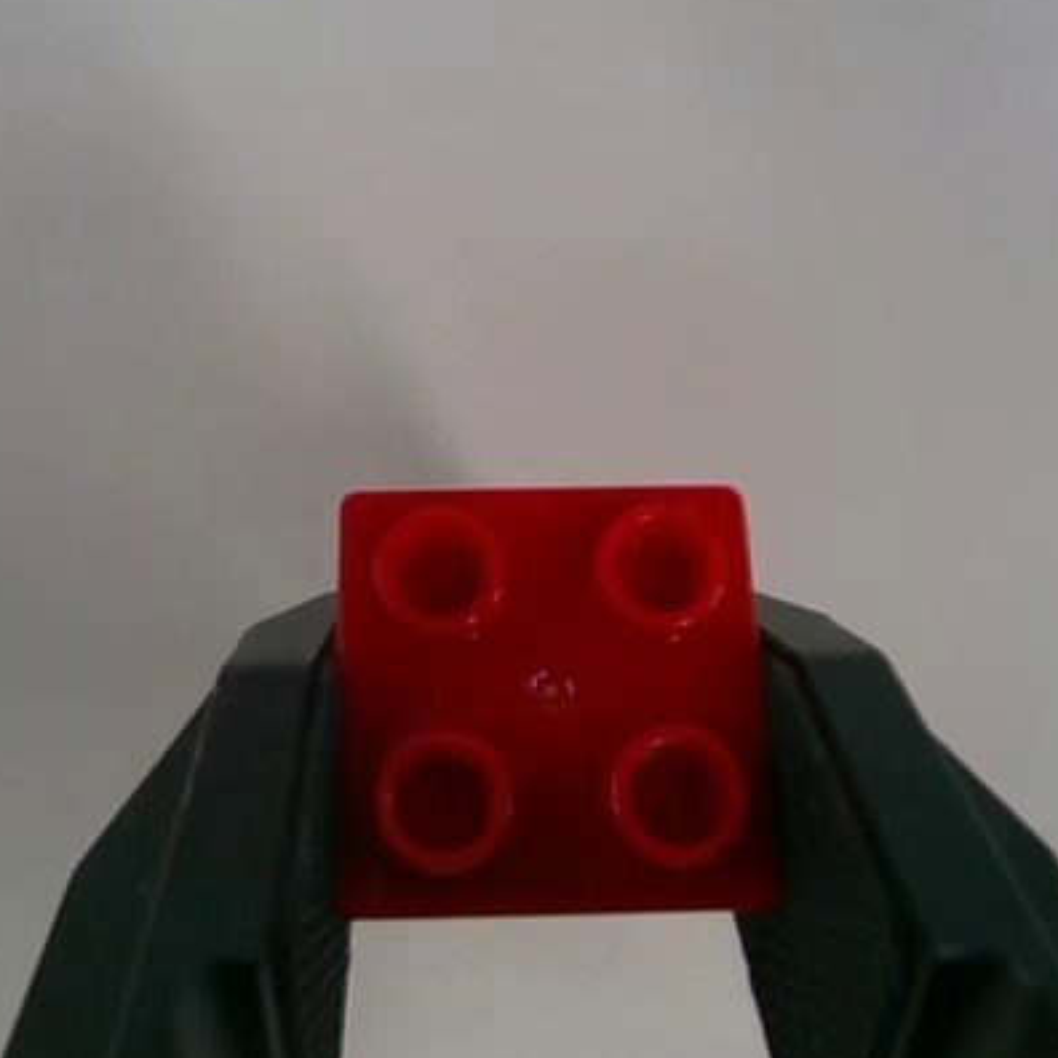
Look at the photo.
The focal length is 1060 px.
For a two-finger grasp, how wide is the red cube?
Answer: 3.1 centimeters
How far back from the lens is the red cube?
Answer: 7.6 centimeters
